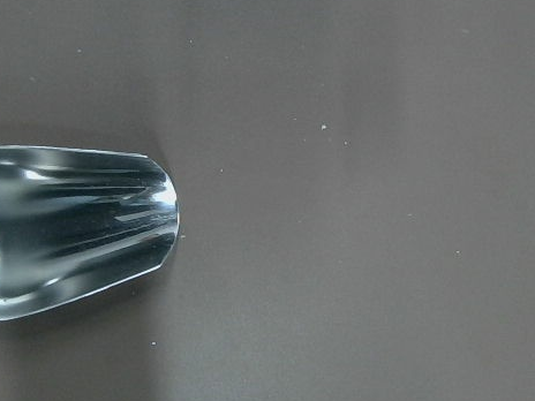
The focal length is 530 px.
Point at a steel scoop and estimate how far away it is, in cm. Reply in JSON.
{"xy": [42, 232], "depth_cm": 32.2}
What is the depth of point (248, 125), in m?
0.340
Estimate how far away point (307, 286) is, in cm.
34.8
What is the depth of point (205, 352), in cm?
34.7
